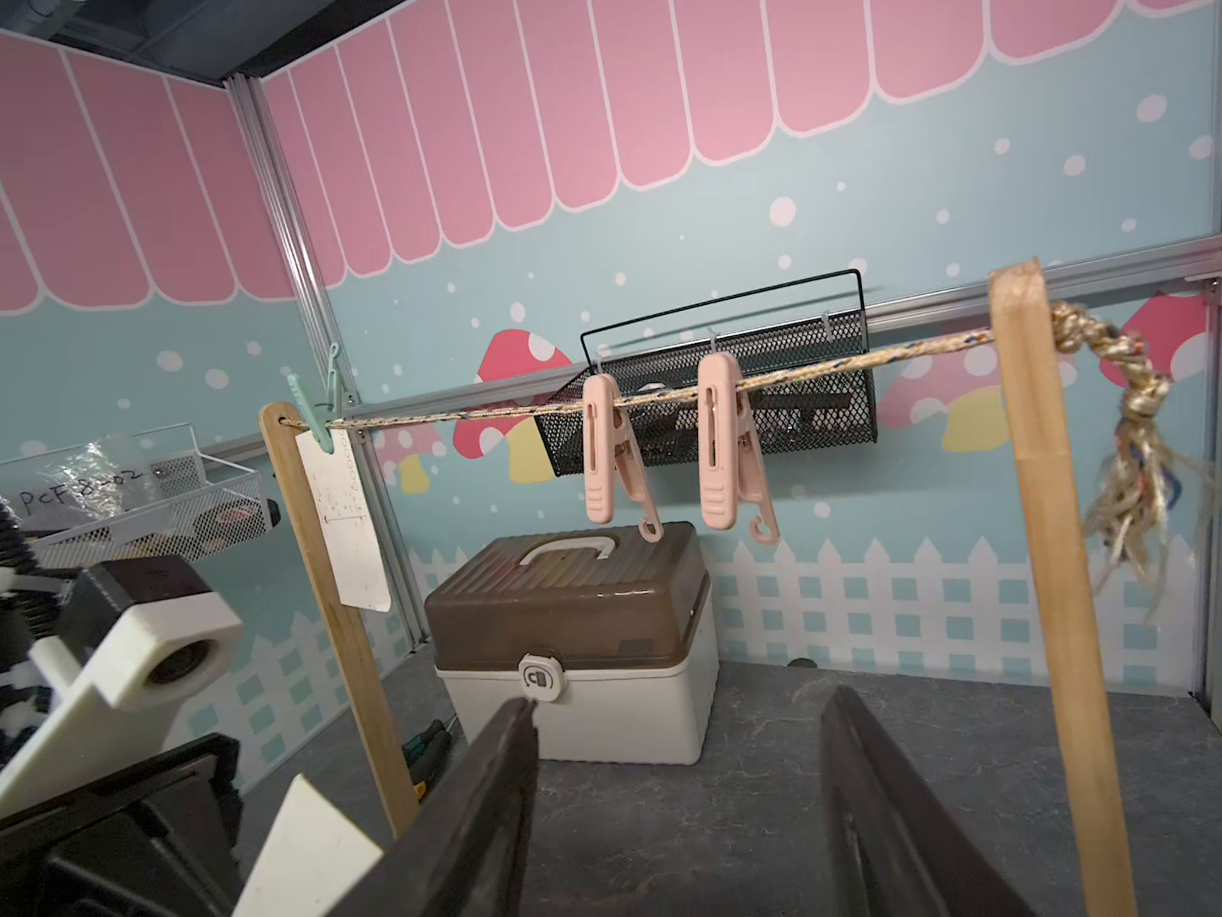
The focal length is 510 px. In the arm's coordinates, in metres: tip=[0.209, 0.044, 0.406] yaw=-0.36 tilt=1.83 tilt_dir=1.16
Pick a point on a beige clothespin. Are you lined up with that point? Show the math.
Beige clothespin: pixel (732, 469)
Going straight down, the gripper lands: below the picture
Gap right in the picture: about 0.024 m
Gap up in the picture: about 0.095 m
Picture right, in the arm's axes = (cos(yaw), sin(yaw)) = (cos(-0.36), sin(-0.36)) = (0.936, -0.352)
Picture up, in the arm's axes = (-sin(yaw), cos(yaw)) = (0.352, 0.936)
Move = gap right * picture right + gap up * picture up = 0.024 * (0.936, -0.352) + 0.095 * (0.352, 0.936) = (0.056, 0.080) m
Goal = tip + move = (0.209, 0.044) + (0.056, 0.080) = (0.265, 0.124) m
Length of the move = sqrt(0.056^2 + 0.080^2) = 0.098 m
Lined up (within 0.02 m)? 0.098 >= 0.02, so no
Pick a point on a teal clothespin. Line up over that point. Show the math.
Teal clothespin: pixel (315, 428)
Going straight down, the gripper lands: below the picture
Gap right in the picture: about -0.267 m
Gap up in the picture: about 0.295 m
Picture right, in the arm's axes = (cos(yaw), sin(yaw)) = (cos(-0.36), sin(-0.36)) = (0.936, -0.352)
Picture up, in the arm's axes = (-sin(yaw), cos(yaw)) = (0.352, 0.936)
Move = gap right * picture right + gap up * picture up = -0.267 * (0.936, -0.352) + 0.295 * (0.352, 0.936) = (-0.146, 0.370) m
Goal = tip + move = (0.209, 0.044) + (-0.146, 0.370) = (0.063, 0.414) m
Length of the move = sqrt((-0.146)^2 + 0.370^2) = 0.398 m
Already lined up (within 0.02 m)? 0.398 >= 0.02, so no
